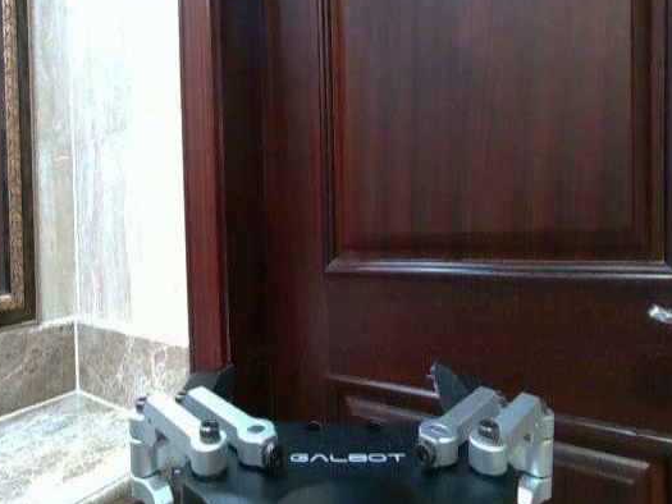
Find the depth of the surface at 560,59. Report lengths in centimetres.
49.8 centimetres.
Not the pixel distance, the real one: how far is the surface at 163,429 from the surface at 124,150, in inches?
30.2 inches.
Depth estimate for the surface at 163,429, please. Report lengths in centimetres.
13.9 centimetres.
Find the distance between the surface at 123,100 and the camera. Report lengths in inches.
31.0 inches.
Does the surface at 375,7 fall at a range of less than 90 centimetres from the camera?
Yes.
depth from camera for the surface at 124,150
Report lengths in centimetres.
78.9 centimetres.
